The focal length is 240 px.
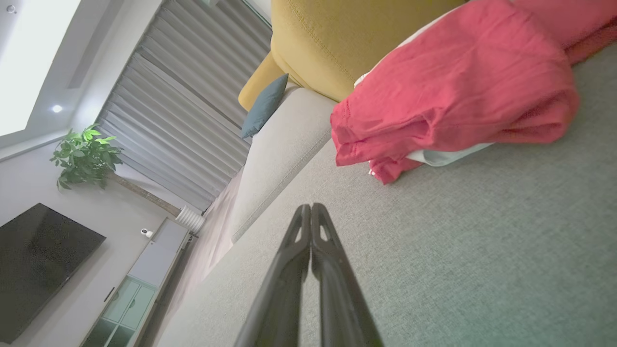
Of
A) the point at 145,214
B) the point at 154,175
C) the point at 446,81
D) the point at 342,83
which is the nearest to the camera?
the point at 446,81

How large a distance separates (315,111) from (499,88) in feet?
2.186

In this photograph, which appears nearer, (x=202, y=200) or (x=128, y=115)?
(x=128, y=115)

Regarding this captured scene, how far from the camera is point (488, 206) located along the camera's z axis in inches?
6.09

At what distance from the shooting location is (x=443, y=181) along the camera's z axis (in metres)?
0.189

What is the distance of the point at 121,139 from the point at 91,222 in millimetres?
1551

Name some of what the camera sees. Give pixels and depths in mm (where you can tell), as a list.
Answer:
- dark television (38, 260)
- potted plant (85, 154): 2778 mm

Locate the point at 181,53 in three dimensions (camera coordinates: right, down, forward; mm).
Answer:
(-1779, -1939, 3241)

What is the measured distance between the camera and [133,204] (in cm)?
324.9

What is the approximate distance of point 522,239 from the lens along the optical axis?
132mm

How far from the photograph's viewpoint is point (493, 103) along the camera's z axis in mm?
144

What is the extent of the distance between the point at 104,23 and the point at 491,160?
166.34 inches

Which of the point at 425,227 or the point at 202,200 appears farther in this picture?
the point at 202,200

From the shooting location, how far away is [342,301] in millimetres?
61

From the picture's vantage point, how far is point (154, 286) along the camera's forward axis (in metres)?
2.330

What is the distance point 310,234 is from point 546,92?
16.0cm

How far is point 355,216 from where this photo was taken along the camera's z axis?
0.241 m

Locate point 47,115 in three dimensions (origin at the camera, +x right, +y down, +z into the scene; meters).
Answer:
(-3.373, -1.000, 2.894)
